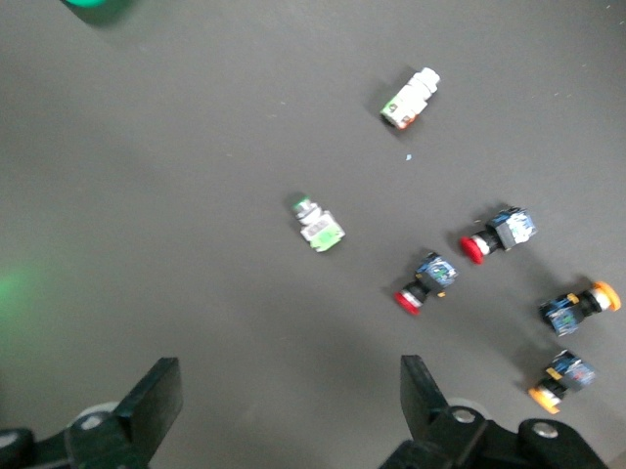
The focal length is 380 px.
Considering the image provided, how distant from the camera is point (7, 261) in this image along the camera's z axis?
0.48 metres

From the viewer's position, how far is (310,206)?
43.6 centimetres

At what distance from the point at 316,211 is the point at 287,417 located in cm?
30.4

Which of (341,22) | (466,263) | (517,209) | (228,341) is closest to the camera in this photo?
(341,22)

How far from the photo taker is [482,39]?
1.343ft

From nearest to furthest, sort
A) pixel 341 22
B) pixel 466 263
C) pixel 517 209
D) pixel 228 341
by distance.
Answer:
pixel 341 22, pixel 517 209, pixel 466 263, pixel 228 341

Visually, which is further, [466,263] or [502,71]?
[466,263]

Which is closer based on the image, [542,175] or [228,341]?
[542,175]

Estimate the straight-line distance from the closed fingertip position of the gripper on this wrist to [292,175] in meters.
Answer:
0.32

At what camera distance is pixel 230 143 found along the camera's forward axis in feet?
1.45

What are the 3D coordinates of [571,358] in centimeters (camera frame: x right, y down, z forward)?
(33.3, 15.6, 48.8)

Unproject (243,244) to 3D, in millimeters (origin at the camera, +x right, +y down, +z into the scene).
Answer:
(-91, 8, 472)

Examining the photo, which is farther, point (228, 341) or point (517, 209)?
point (228, 341)

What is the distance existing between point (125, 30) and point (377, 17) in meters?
0.28

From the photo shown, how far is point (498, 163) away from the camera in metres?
0.44

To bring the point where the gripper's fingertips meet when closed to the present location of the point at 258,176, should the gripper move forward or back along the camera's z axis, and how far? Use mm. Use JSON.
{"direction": "forward", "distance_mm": 287}

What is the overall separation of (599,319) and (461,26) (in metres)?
0.40

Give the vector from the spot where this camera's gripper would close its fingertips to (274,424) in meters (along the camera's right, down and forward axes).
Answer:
(-0.049, 0.203, 0.373)

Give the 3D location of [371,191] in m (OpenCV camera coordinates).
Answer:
(0.066, -0.056, 0.453)

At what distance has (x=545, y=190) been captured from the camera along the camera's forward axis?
44.8 cm

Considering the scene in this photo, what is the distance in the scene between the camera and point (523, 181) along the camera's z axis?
0.45 metres

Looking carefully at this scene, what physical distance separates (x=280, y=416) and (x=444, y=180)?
0.39 metres

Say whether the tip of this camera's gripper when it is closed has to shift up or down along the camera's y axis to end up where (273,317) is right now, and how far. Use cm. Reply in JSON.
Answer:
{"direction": "down", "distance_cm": 4.0}

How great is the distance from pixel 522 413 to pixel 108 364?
579 mm

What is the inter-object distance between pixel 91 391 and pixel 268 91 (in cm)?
47.3

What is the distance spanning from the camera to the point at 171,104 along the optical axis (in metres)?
0.43

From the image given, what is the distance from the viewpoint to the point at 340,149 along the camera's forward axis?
0.44 meters
